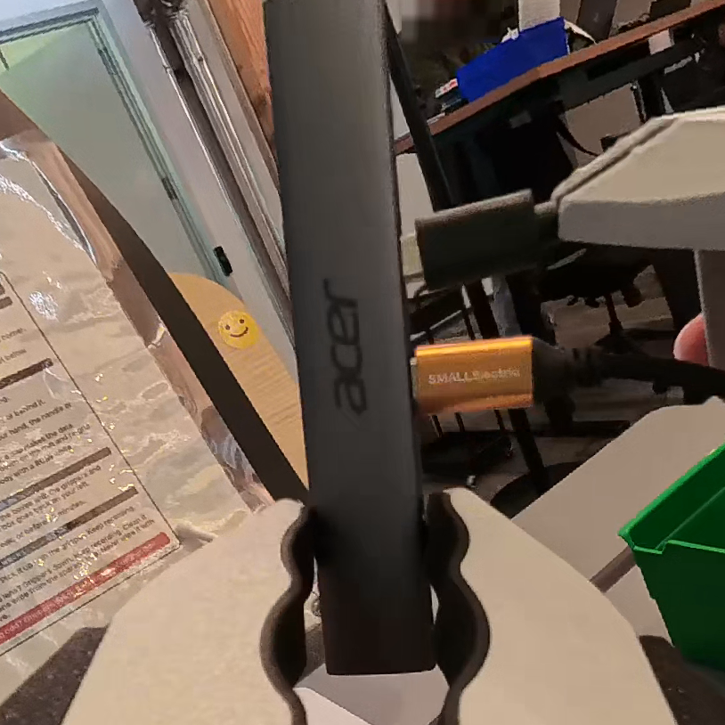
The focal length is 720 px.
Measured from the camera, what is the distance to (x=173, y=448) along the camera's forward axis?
0.423 m

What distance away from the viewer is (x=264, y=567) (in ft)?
0.333

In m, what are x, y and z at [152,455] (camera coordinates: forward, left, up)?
(0.417, 0.122, -0.059)

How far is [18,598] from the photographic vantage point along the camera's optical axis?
35.9 centimetres

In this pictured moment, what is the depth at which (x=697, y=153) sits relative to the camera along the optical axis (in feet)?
0.377

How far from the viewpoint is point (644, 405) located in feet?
9.070

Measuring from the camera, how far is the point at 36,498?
38.4 centimetres

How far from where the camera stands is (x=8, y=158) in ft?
1.460

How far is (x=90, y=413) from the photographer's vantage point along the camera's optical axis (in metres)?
0.412

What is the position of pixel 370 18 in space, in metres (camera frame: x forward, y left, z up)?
(0.134, -0.001, 0.051)

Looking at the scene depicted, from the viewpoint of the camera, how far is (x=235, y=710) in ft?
0.243
